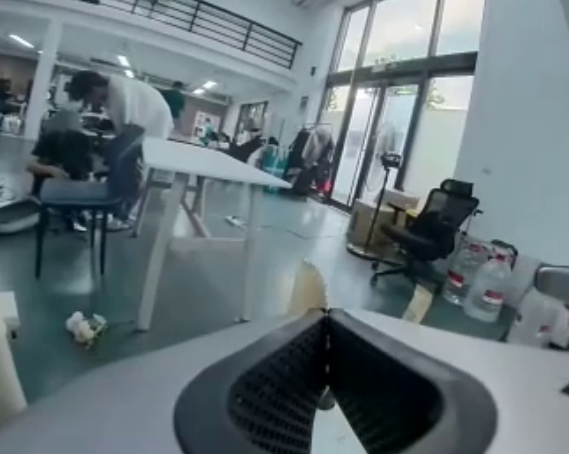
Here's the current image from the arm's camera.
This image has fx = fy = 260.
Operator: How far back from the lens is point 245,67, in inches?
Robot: 205.4 inches from the camera.
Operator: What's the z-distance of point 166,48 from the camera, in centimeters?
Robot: Its depth is about 444.1 centimeters.
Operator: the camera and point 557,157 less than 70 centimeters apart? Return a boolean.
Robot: False
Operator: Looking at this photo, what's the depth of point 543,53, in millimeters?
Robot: About 1571 millimeters from the camera.
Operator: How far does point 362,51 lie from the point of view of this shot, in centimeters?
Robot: The camera is 424.8 centimeters from point 362,51.
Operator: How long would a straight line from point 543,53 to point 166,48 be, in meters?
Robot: They're about 6.119 meters apart.
